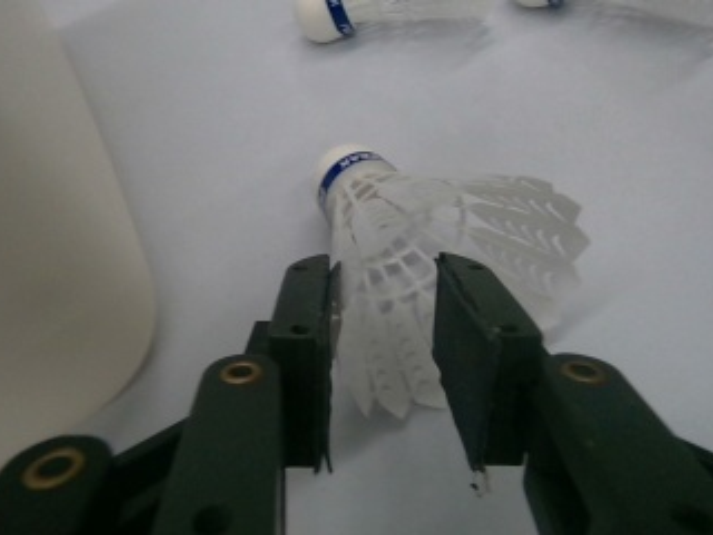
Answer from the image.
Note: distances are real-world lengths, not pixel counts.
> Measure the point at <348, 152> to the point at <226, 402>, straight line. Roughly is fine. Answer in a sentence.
The actual distance between the point at <348, 152> and the point at <226, 402> is close to 10 cm.
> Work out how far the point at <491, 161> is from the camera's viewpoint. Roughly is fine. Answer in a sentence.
The point at <491, 161> appears at a camera distance of 17 cm.
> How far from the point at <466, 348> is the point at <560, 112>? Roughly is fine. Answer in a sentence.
The 3D distance between the point at <560, 112> and the point at <466, 348> comes to 13 cm.
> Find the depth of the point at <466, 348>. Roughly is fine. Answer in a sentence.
The z-distance from the camera to the point at <466, 348> is 8 cm.
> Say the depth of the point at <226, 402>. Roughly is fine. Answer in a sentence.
From the viewpoint of this photo, the point at <226, 402> is 6 cm away.
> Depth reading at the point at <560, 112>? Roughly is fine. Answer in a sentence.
The point at <560, 112> has a depth from the camera of 18 cm.
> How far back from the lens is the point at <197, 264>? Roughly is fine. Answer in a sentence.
The range from the camera to the point at <197, 264> is 17 cm.
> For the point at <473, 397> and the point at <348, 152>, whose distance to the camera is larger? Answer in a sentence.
In this photo, of the point at <473, 397> and the point at <348, 152>, the more distant one is the point at <348, 152>.
